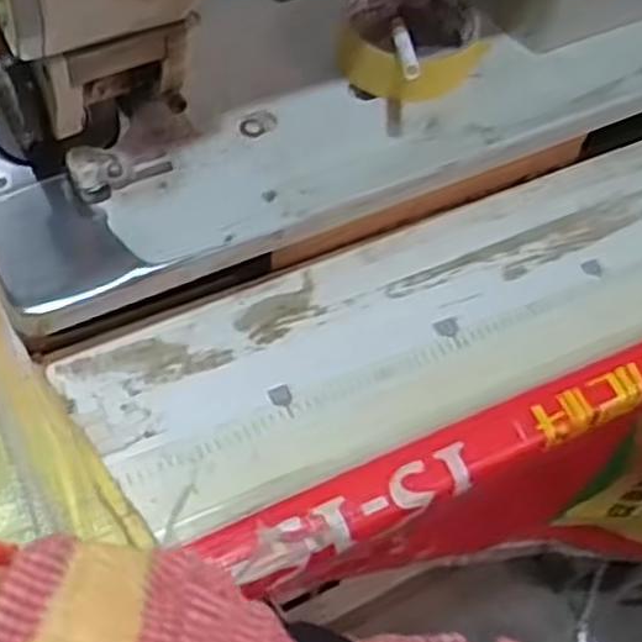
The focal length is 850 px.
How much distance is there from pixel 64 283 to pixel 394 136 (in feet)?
0.65

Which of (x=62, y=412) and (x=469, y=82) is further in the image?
(x=469, y=82)

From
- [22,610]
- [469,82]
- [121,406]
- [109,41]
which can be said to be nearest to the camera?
[22,610]

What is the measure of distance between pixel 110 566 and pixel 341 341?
0.20m

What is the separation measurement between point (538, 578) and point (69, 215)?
1.03 m

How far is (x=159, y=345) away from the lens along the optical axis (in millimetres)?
438

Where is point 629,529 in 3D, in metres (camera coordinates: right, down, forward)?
(0.315, 0.212, 0.956)

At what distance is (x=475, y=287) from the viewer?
0.49m

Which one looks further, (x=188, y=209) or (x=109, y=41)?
(x=188, y=209)

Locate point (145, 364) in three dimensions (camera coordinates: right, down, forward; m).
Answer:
(-0.090, 0.022, 0.431)

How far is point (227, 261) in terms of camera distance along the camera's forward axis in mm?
423

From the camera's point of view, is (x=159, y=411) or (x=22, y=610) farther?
(x=159, y=411)

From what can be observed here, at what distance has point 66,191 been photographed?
1.377 feet

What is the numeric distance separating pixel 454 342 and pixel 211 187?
15.7 cm

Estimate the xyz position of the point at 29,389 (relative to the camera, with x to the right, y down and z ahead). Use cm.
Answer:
(-13.6, 3.2, 38.8)

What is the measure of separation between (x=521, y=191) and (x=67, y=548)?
1.217 ft

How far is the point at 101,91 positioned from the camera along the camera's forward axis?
1.385 ft

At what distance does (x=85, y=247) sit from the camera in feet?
1.34

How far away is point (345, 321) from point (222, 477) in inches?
4.12

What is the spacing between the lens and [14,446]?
0.37m

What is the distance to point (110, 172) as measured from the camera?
42.6cm

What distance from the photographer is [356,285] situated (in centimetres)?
47.0

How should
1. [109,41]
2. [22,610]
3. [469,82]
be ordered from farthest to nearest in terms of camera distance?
[469,82], [109,41], [22,610]
